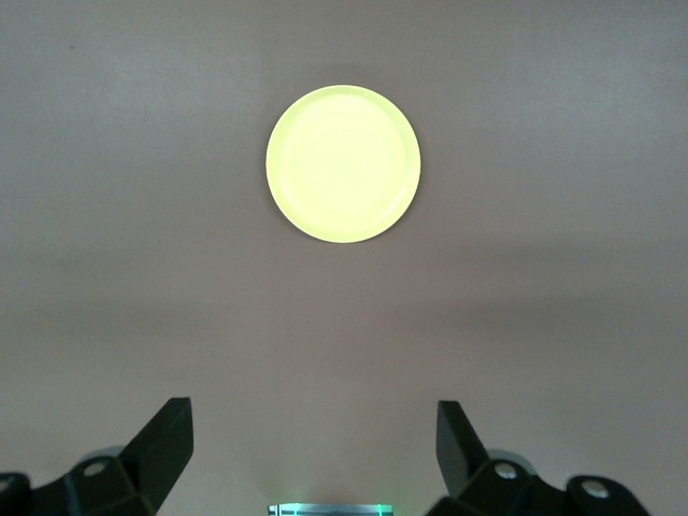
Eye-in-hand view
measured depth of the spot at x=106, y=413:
60 centimetres
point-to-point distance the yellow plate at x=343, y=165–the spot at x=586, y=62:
31 centimetres
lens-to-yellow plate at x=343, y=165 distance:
51 centimetres
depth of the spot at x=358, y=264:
55 centimetres
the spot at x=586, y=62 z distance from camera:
48 centimetres
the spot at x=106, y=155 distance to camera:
52 centimetres
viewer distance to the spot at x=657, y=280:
55 centimetres
